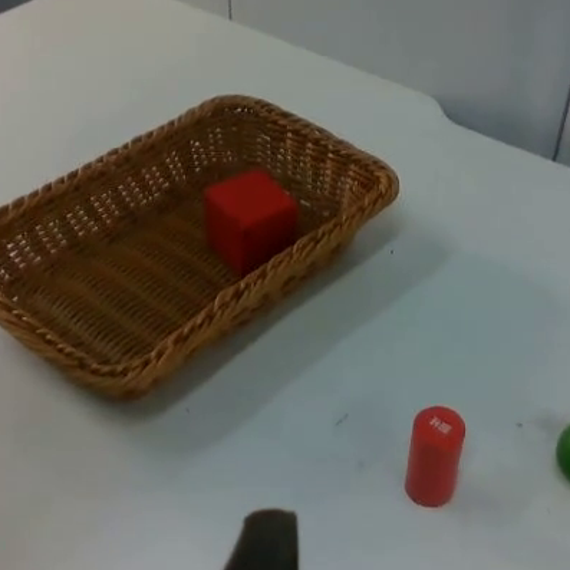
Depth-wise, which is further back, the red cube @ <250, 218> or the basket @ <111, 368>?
The red cube.

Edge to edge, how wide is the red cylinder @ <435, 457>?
Around 0.029 m.

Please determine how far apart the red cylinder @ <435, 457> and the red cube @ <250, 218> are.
Around 0.218 m.

